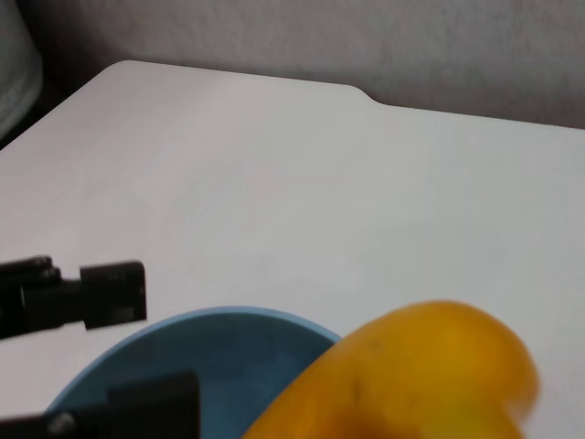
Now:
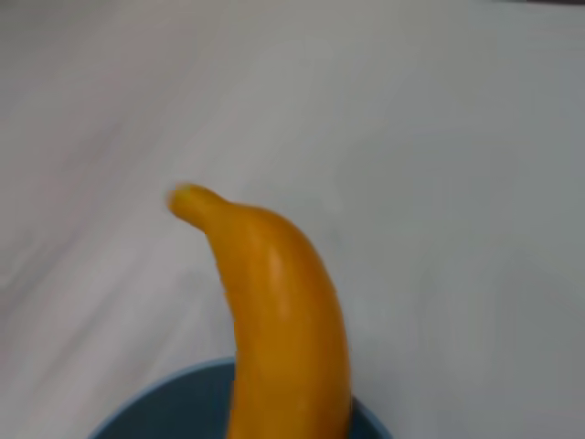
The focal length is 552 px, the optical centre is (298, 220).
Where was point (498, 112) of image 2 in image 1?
[558, 228]
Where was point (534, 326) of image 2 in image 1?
out of view
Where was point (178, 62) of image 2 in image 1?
[248, 161]
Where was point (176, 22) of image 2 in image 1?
[246, 123]
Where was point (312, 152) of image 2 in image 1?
[379, 254]
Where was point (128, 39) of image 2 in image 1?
[200, 136]
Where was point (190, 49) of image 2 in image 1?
[259, 150]
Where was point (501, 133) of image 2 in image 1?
[562, 249]
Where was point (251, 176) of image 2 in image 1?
[321, 273]
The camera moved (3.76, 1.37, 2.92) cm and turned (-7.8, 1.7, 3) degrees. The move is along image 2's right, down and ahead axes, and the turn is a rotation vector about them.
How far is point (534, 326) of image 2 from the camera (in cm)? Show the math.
In image 1: out of view, so can't triangulate
Depth by eye ≈ 26.5 cm
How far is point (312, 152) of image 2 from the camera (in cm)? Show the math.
In image 1: (379, 254)
Lens distortion: small
Without the rotation = (379, 254) rotated by (7.8, -1.7, -3) degrees = (362, 175)
Parallax in x = 362 − 312 = 50 px
Pixels from centre = 362 − 298 = 64 px
Depth = (focal length × move right − pixels from centre × move ahead) ÷ parallax = (552 × 3.76 − 64 × 2.92) ÷ 50 = (2075.52 − 186.88) ÷ 50 = 1888.64 ÷ 50 = 37.8 cm
